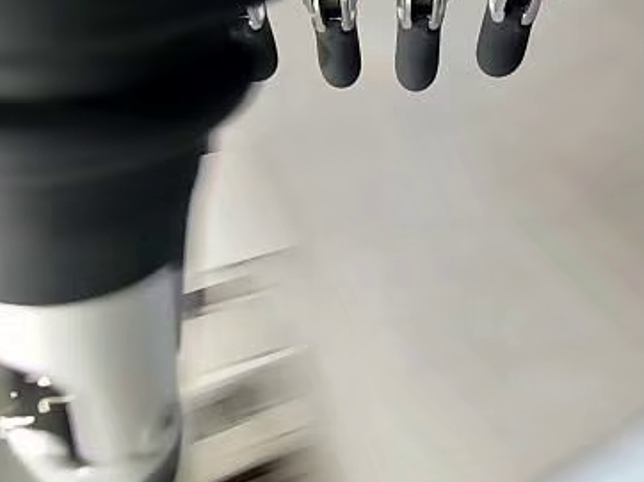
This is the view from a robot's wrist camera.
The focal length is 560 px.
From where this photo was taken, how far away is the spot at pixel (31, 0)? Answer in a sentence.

Measured from the camera, the spot at pixel (31, 0) is 45 mm away.

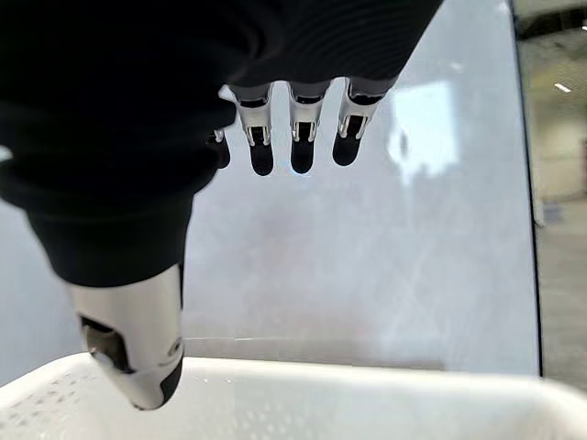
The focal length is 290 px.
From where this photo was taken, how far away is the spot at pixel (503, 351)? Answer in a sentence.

Measured from the camera, the spot at pixel (503, 351) is 416 mm away.

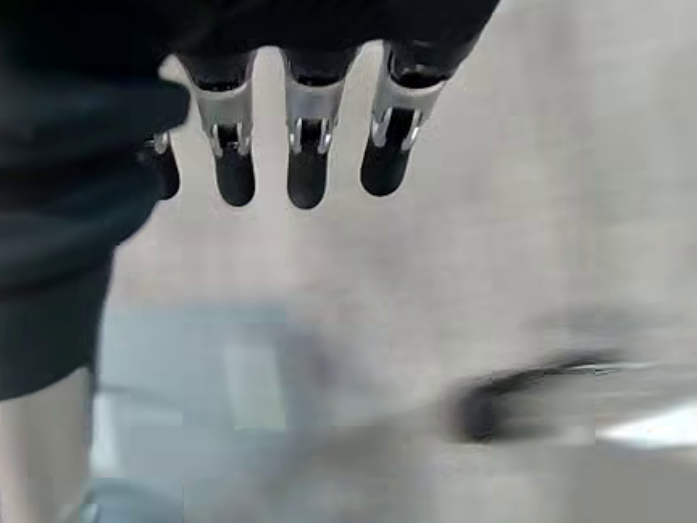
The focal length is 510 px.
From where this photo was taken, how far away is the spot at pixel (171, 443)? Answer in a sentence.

Measured from the camera, the spot at pixel (171, 443) is 420 mm away.

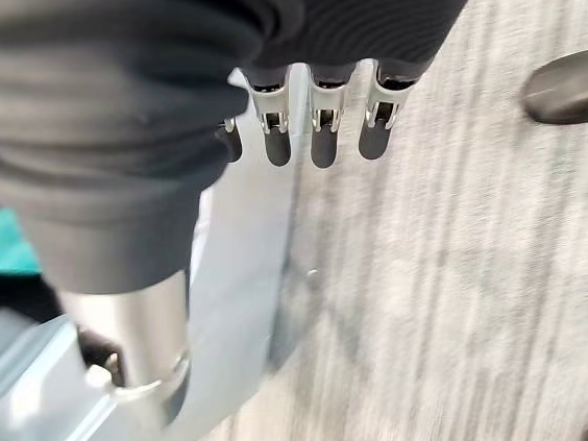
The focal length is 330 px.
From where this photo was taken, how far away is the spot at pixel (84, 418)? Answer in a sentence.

Measured from the camera, the spot at pixel (84, 418) is 214 mm away.

